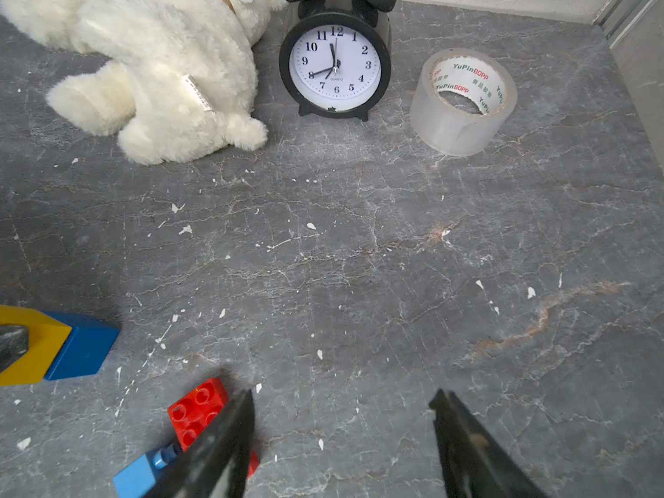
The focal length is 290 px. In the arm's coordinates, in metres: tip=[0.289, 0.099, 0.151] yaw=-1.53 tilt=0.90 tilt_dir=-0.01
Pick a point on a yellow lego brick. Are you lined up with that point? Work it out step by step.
Yellow lego brick: at (27, 373)
Spot straight below the gripper: (337, 392)
Error right in the image ~ -0.176 m
Error up in the image ~ 0.008 m
Image right, in the arm's axes = (cos(yaw), sin(yaw)) = (cos(-1.53), sin(-1.53)) = (0.041, -0.999)
Image up, in the arm's axes = (-sin(yaw), cos(yaw)) = (0.999, 0.041)
Move = error right * image right + error up * image up = -0.176 * (0.041, -0.999) + 0.008 * (0.999, 0.041) = (0.001, 0.176) m
Goal = tip + move = (0.289, 0.099) + (0.001, 0.176) = (0.290, 0.275) m
Distance to move = sqrt(0.001**2 + 0.176**2) = 0.176 m
Lined up (within 0.02 m)? 0.176 >= 0.02, so no
